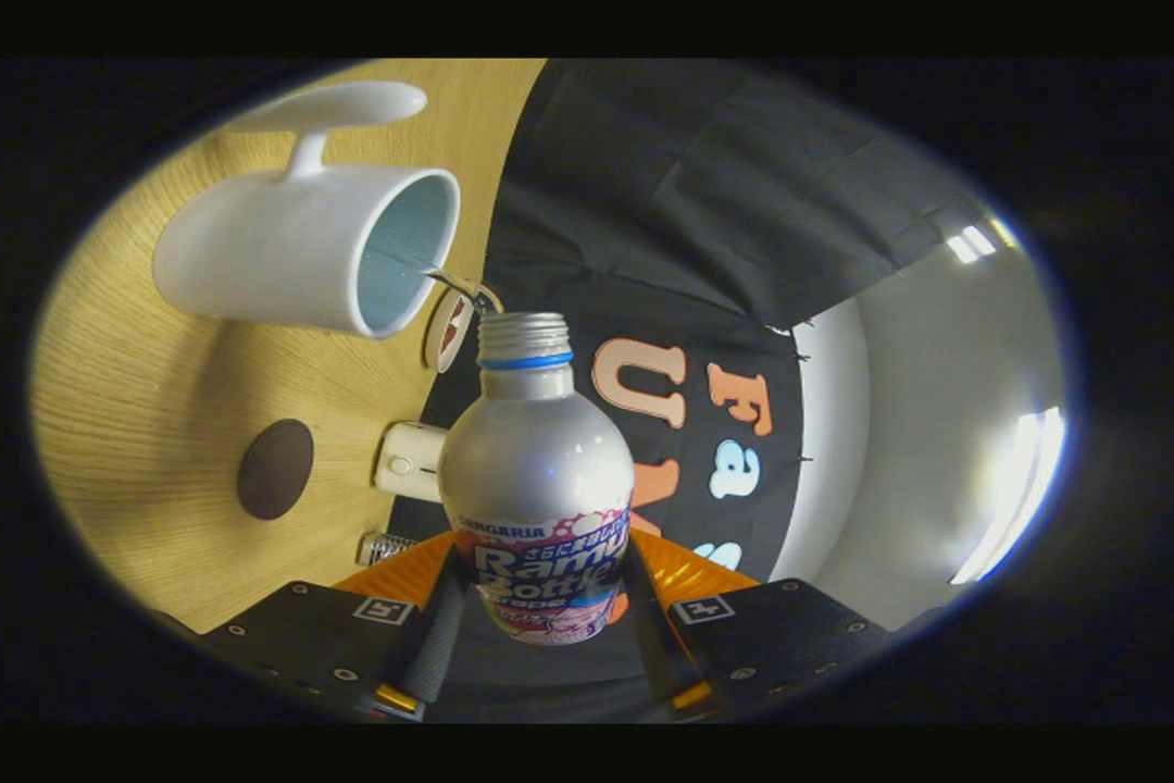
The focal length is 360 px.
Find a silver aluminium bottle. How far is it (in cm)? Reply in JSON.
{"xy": [533, 460], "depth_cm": 9.3}
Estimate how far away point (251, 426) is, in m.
0.173
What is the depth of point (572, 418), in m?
0.101
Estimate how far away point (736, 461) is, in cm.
101.1
